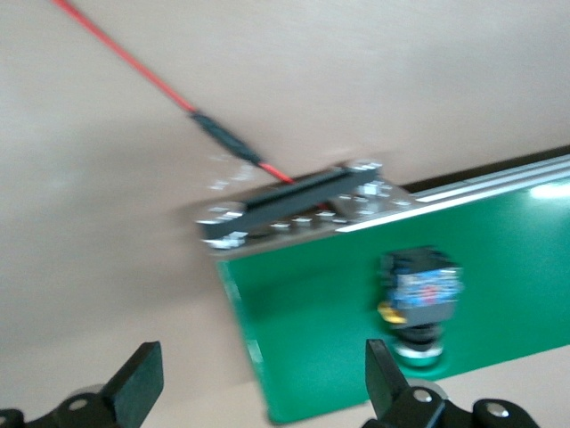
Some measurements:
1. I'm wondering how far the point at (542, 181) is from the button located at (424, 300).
roughly 10.6 centimeters
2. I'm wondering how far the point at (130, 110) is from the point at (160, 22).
roughly 5.8 centimeters
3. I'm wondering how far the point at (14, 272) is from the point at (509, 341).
roughly 38.2 centimeters
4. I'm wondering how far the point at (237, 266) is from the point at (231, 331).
roughly 12.4 centimeters
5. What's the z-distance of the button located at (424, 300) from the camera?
Approximately 22.1 centimeters.
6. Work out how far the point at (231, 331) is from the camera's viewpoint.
Around 31.0 centimeters.
